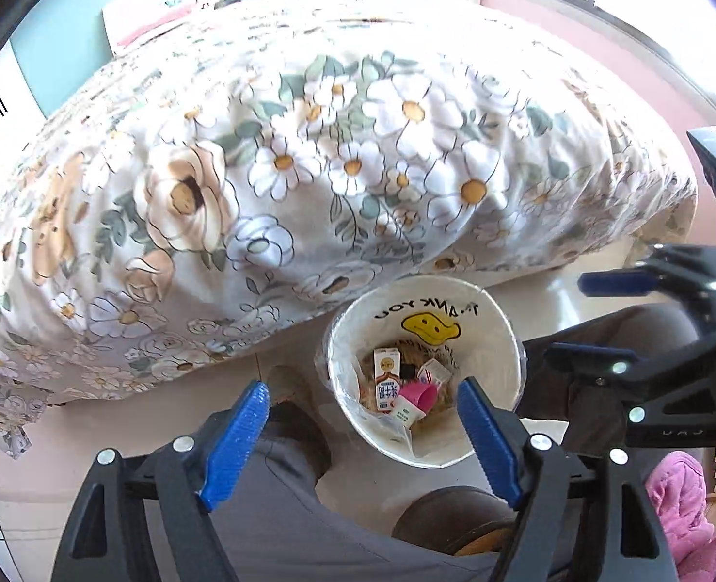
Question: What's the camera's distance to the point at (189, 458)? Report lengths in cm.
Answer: 6.3 cm.

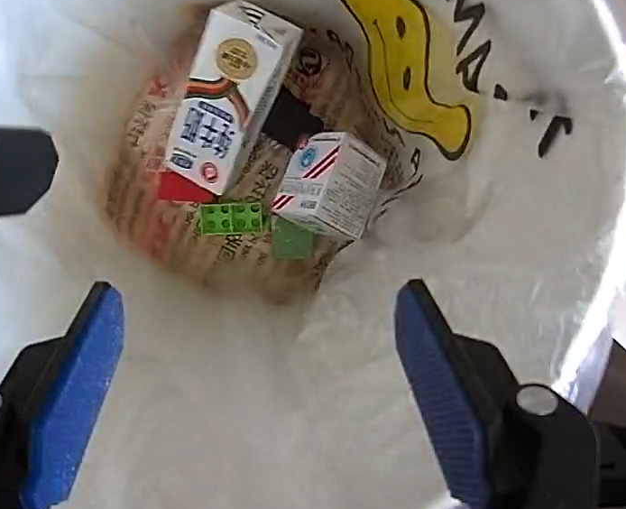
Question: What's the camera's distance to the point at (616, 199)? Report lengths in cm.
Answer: 12.8 cm.

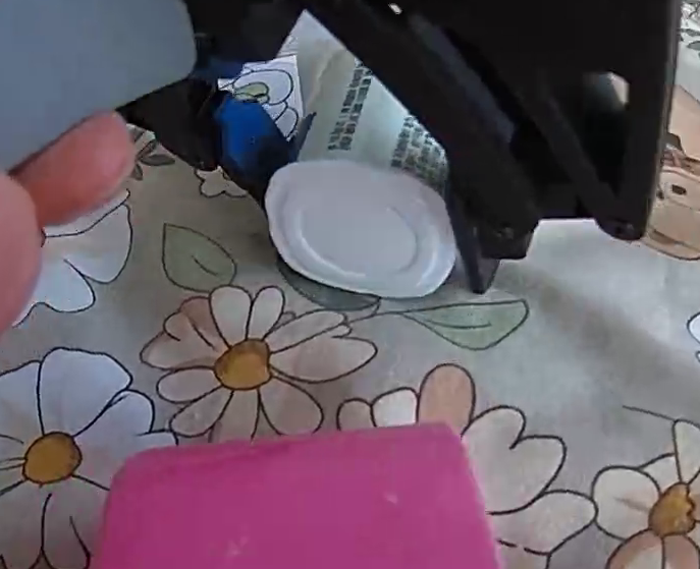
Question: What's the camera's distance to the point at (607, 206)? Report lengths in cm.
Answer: 8.5 cm.

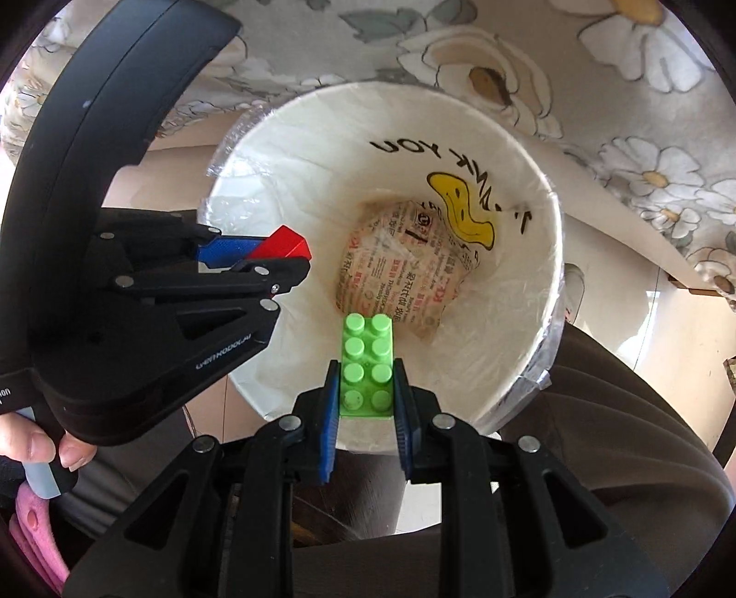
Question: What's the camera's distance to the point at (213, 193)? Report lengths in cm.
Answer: 17.9 cm.

